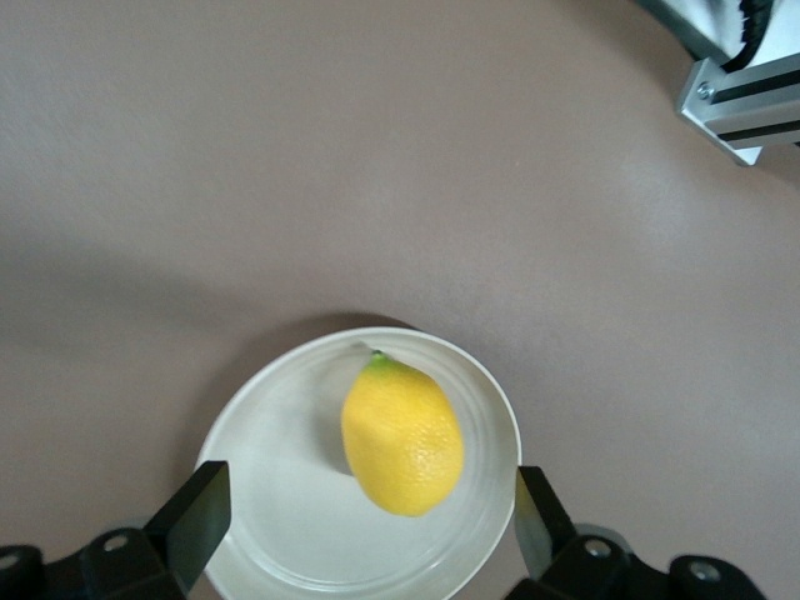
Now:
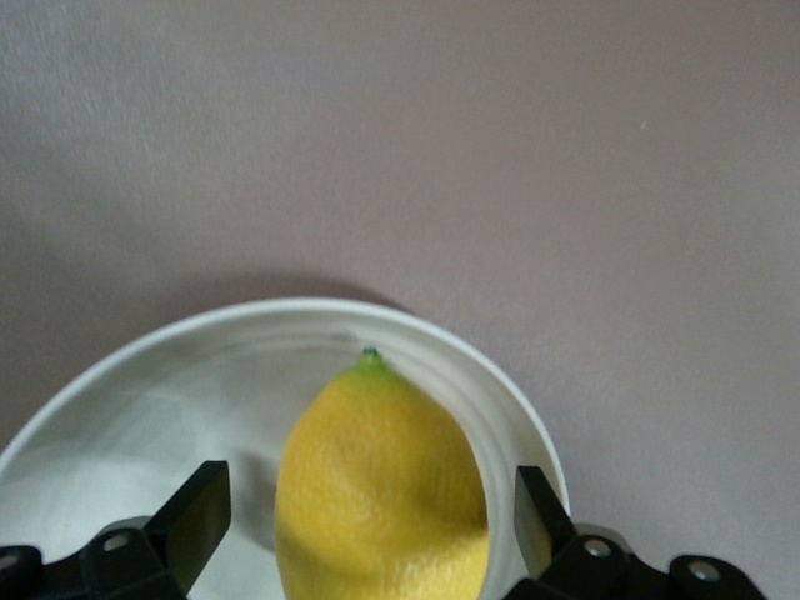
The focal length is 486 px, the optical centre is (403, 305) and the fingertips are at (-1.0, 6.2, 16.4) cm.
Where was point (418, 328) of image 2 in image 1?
[403, 333]
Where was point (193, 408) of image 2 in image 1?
[285, 402]
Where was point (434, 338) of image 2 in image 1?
[412, 336]
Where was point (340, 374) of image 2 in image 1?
[362, 368]
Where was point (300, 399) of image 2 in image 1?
[341, 385]
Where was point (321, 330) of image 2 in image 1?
[345, 345]
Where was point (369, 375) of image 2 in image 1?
[379, 366]
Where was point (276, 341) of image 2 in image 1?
[321, 357]
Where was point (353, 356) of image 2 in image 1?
[367, 355]
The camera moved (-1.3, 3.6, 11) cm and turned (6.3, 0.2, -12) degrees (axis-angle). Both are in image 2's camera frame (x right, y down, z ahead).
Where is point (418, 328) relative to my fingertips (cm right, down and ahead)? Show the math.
Same point in image 1: (403, 333)
Lens distortion: small
Without the rotation = (403, 333) rotated by (-6.3, -0.2, 12) degrees = (390, 386)
Parallax in y = 386 - 328 = 58 px
Pixels from centre = 386 - 305 = 81 px
Depth = (focal length * move down - pixels from centre * move ahead) / parallax = (486 * 3.6 - 81 * 11) / 58 = (1749.6 - 891) / 58 = 858.6 / 58 = 14.8 cm
Right of the camera = (x - centre x) * depth / focal length = (418 - 403) * 14.8 / 486 = 0.5 cm
Down from the camera = (y - centre y) * depth / focal length = (328 - 305) * 14.8 / 486 = 0.7 cm
Offset = (right, down, depth) - fingertips = (0.5, 0.7, 14.8) - (-1.0, 6.2, 16.4) = (1.5, -5.5, -1.6) cm
If I closed now, would that point be between the fingertips? no
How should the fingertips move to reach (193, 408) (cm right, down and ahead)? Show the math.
Same point in image 1: (285, 402)
Lens distortion: small
Without the rotation = (285, 402) rotated by (-6.3, -0.2, 12) degrees = (256, 431)
Parallax in x = 256 - 193 = 63 px
Pixels from centre = 256 - 403 = -147 px
Depth = (focal length * move right - pixels from centre * move ahead) / parallax = (486 * (-1.3) - (-147) * 11) / 63 = (-631.8 - (-1617)) / 63 = 985.2 / 63 = 15.6 cm
Right of the camera = (x - centre x) * depth / focal length = (193 - 403) * 15.6 / 486 = -6.7 cm
Down from the camera = (y - centre y) * depth / focal length = (408 - 305) * 15.6 / 486 = 3.3 cm
Offset = (right, down, depth) - fingertips = (-6.7, 3.3, 15.6) - (-1.0, 6.2, 16.4) = (-5.7, -2.9, -0.8) cm
If I closed now, would that point be between the fingertips? no
